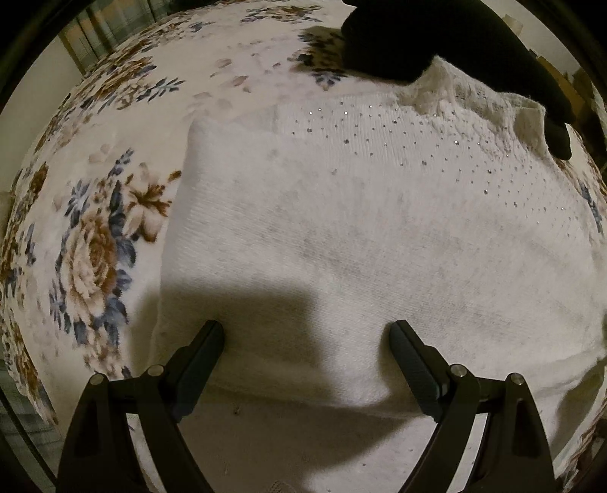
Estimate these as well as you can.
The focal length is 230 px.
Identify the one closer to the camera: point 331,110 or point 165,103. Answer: Point 331,110, it seems.
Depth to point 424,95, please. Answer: It's 0.147 metres away.
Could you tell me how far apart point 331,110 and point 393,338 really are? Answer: ~0.168 metres
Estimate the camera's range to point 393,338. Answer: The depth is 0.104 metres.
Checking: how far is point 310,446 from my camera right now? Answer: Close to 0.096 metres.
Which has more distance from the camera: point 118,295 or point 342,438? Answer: Point 118,295 is the farther one.
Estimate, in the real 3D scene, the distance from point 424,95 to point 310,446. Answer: About 0.269 metres apart.
